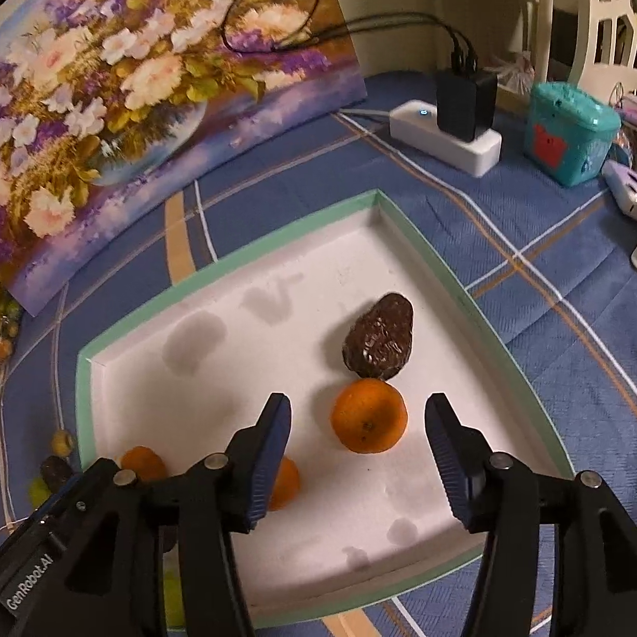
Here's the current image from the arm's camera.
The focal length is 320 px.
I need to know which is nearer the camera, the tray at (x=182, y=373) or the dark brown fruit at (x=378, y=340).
the dark brown fruit

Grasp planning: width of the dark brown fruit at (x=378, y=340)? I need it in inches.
1.4 in

